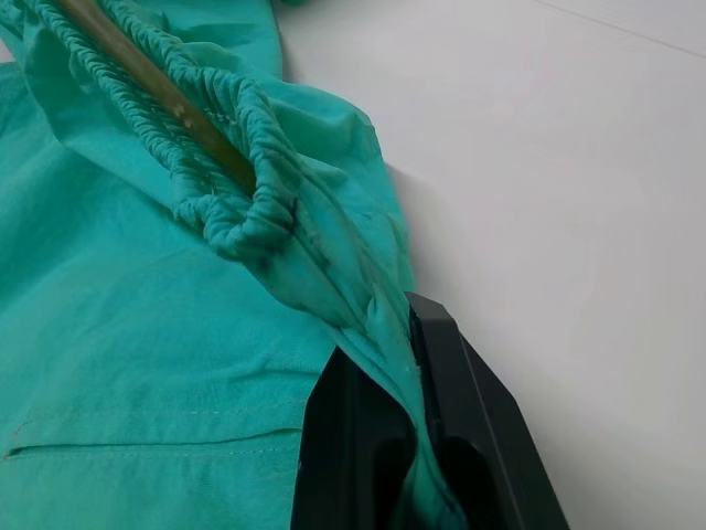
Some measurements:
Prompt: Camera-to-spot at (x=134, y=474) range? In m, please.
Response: 0.106

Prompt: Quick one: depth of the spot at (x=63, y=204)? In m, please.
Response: 0.166

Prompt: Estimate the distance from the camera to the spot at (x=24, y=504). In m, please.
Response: 0.112

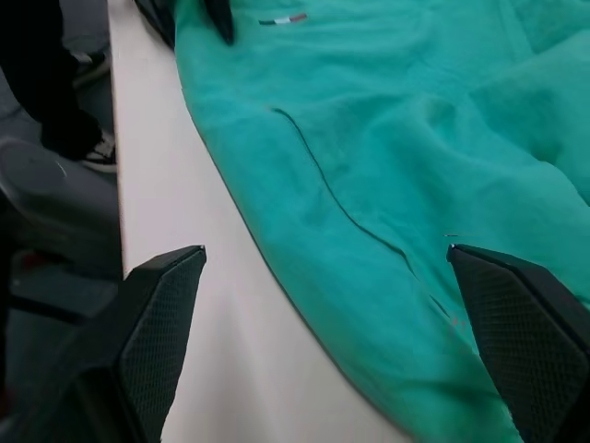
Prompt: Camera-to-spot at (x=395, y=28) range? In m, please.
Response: 0.244

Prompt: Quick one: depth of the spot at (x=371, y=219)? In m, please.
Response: 0.146

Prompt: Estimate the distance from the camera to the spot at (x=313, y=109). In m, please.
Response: 0.175

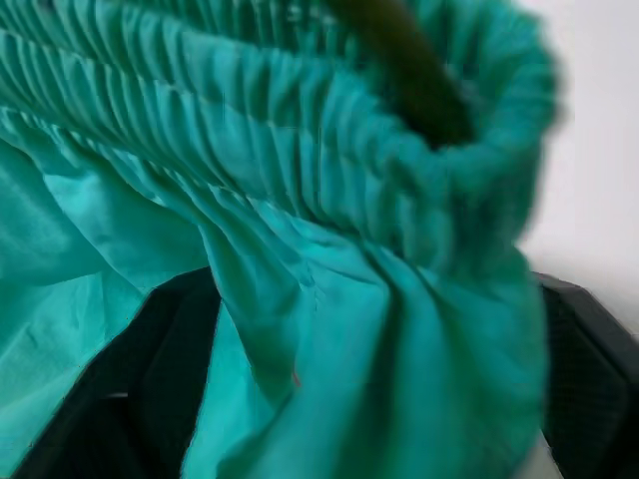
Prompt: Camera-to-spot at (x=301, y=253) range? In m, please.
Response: 0.077

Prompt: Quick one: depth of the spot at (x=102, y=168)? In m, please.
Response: 0.096

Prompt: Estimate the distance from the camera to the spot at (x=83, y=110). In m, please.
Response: 0.082

